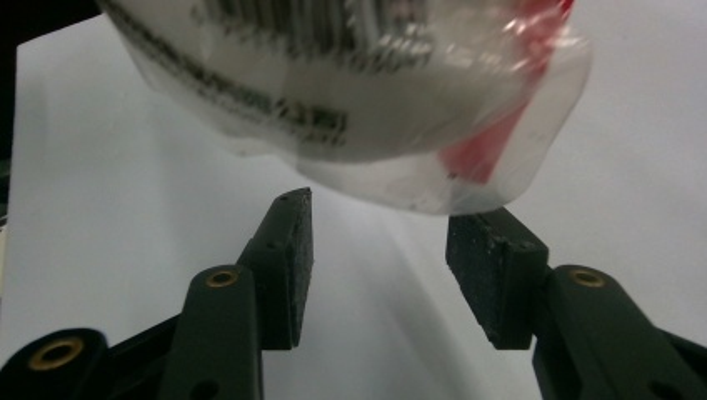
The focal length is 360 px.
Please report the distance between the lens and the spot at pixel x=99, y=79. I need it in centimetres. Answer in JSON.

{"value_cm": 25.5}

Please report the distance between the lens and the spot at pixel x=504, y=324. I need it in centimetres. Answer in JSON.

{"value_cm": 7.4}

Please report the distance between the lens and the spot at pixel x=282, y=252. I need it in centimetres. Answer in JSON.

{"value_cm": 7.2}

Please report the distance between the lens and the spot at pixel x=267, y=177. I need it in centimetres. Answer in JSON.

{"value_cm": 18.0}

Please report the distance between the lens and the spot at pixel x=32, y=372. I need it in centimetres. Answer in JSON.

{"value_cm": 5.0}

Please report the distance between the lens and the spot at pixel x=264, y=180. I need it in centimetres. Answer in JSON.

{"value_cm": 17.9}

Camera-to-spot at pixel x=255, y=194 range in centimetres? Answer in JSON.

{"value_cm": 17.6}

